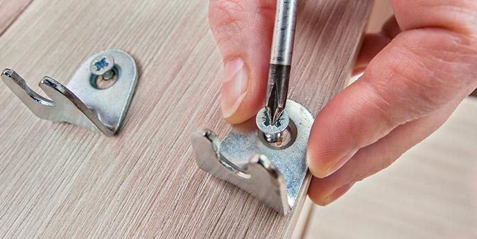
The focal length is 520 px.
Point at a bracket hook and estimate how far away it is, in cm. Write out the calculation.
Location: (84, 92)
Edges: (21, 99), (134, 87)
Apparent size = √((134 - 21)² + (99 - 87)²) = 114 px
Actual size ≈ 2.8 cm
Distance = focal length · actual size / apparent size = 520 · 2.8 / 114 = 12.8 cm
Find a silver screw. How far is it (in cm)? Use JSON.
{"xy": [270, 128], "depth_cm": 11.7}
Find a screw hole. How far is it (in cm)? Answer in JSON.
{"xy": [283, 138], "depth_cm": 12.2}
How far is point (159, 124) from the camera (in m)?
0.12
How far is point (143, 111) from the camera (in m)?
0.13
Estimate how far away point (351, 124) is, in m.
0.13
